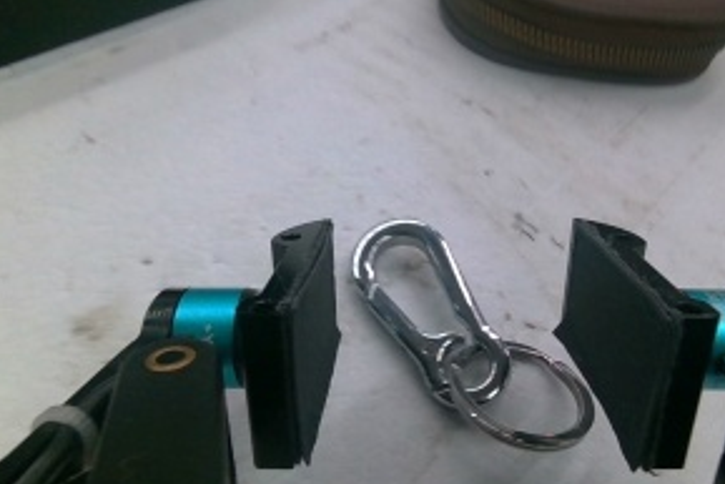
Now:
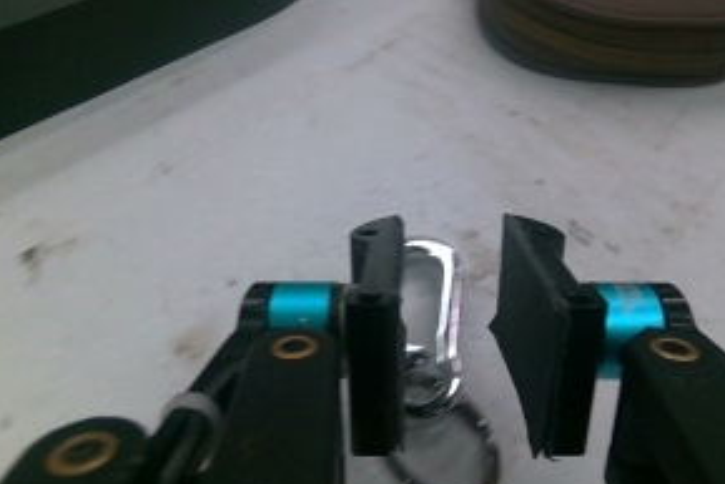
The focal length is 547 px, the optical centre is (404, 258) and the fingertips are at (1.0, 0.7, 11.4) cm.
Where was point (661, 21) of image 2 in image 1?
[622, 14]
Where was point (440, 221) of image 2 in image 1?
[378, 208]
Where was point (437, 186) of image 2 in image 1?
[379, 172]
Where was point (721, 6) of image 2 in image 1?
[684, 3]
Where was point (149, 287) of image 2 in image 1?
[54, 261]
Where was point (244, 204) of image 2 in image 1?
[170, 180]
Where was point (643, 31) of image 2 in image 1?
[603, 24]
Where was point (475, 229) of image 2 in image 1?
[414, 216]
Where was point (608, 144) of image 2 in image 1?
[563, 138]
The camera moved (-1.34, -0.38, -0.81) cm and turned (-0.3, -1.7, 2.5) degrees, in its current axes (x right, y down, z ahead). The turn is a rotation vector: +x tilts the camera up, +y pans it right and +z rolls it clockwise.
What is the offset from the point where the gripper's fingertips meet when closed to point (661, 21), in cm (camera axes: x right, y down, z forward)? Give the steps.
Match in image 1: (622, 14)
Lens distortion: small
Corrected for the turn = (622, 14) rotated by (0.3, 1.7, -2.5) degrees = (630, -2)
Shift in x = 630 - 661 = -31 px
Pixels from centre = 630 - 404 = 226 px
Depth = (focal length × move right - pixels from centre × move ahead) / shift = (547 × (-1.34) - 226 × (-0.81)) / (-31) = (-732.98 - (-183.06)) / (-31) = -549.92 / (-31) = 17.7 cm
Right of the camera = (x - centre x) × depth / focal length = (661 - 404) × 17.7 / 547 = 8.3 cm
Down from the camera = (y - centre y) × depth / focal length = (21 - 258) × 17.7 / 547 = -7.7 cm
From the fingertips = (right, down, depth) - fingertips = (8.3, -7.7, 17.7) - (1.0, 0.7, 11.4) = (7.3, -8.4, 6.3) cm
Between the fingers? no
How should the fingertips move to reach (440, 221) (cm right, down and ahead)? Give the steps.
Match in image 1: (378, 208)
Lens distortion: small
Corrected for the turn = (378, 208) rotated by (0.3, 1.7, -2.5) degrees = (392, 206)
Shift in x = 392 - 440 = -48 px
Pixels from centre = 392 - 404 = -12 px
Depth = (focal length × move right - pixels from centre × move ahead) / shift = (547 × (-1.34) - (-12) × (-0.81)) / (-48) = (-732.98 - 9.72) / (-48) = -742.7 / (-48) = 15.5 cm
Right of the camera = (x - centre x) × depth / focal length = (440 - 404) × 15.5 / 547 = 1.0 cm
Down from the camera = (y - centre y) × depth / focal length = (221 - 258) × 15.5 / 547 = -1.0 cm
From the fingertips = (right, down, depth) - fingertips = (1.0, -1.0, 15.5) - (1.0, 0.7, 11.4) = (0.0, -1.7, 4.1) cm
Between the fingers? no
